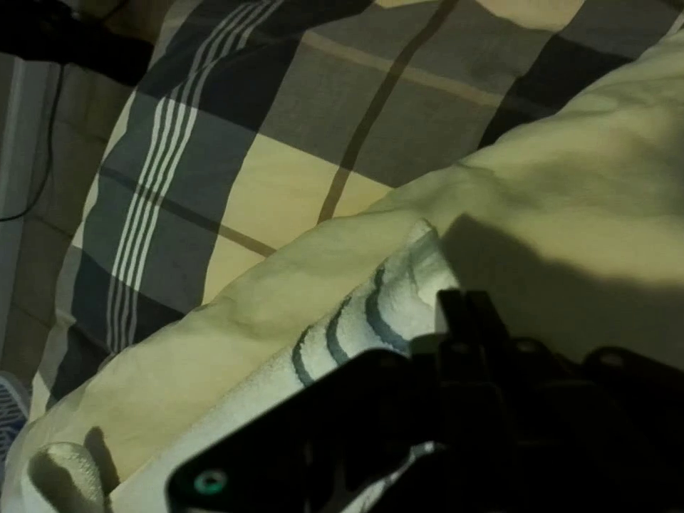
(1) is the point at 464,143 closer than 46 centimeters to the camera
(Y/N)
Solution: Y
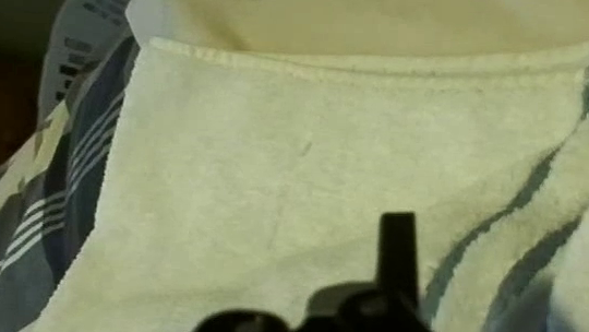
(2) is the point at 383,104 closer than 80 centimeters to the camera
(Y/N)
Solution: Y
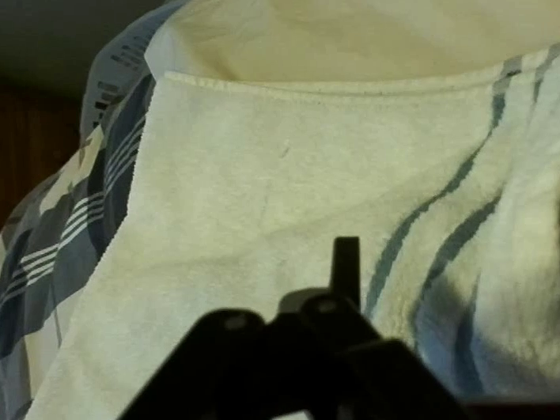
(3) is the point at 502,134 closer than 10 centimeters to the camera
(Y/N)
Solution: N
